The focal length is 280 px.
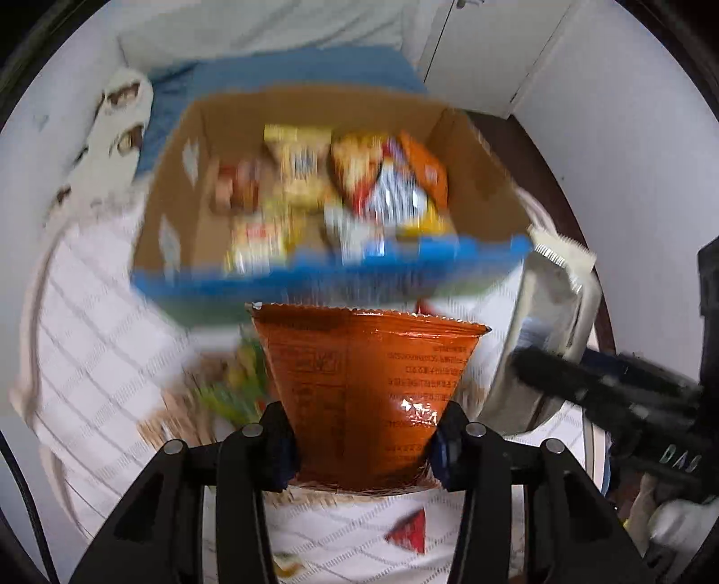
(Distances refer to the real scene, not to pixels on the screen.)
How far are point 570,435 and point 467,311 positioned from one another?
28.7 centimetres

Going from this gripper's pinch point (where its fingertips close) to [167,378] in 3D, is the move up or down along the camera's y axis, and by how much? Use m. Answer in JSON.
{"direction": "down", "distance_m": 0.044}

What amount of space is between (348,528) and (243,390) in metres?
0.215

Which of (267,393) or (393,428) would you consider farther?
(267,393)

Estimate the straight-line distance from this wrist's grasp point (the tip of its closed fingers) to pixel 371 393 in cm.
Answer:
5.3

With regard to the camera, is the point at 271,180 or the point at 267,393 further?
the point at 271,180

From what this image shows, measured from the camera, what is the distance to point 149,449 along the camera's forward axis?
0.207 meters

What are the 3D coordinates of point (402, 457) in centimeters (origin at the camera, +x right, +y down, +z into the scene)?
(1.5, 5.3, 8.5)

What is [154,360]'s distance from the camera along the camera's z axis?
229 millimetres

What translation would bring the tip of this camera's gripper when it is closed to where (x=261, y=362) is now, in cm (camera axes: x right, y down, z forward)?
(-9.7, 2.3, 12.7)

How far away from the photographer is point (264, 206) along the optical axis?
29.1 centimetres

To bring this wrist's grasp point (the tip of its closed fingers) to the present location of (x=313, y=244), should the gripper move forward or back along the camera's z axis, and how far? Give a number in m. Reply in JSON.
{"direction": "forward", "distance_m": 0.155}

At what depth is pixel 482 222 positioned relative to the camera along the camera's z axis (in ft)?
0.938

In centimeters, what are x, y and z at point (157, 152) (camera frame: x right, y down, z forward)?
(-72.6, -54.1, 67.5)

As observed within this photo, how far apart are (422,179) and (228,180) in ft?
0.801

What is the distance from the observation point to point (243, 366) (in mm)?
254

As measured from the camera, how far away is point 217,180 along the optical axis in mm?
295

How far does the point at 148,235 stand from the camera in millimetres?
171

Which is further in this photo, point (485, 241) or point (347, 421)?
point (485, 241)

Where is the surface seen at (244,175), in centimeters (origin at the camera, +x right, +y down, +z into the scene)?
(-14.4, -16.0, 29.5)

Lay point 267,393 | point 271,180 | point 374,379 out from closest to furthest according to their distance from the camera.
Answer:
point 374,379, point 267,393, point 271,180

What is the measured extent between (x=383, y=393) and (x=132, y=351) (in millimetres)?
295

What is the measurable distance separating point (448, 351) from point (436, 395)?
15mm

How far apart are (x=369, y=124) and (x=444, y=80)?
165.2 centimetres

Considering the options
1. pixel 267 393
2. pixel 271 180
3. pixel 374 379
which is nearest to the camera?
pixel 374 379

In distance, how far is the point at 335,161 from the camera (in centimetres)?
30.8

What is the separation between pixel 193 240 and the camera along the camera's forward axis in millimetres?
267
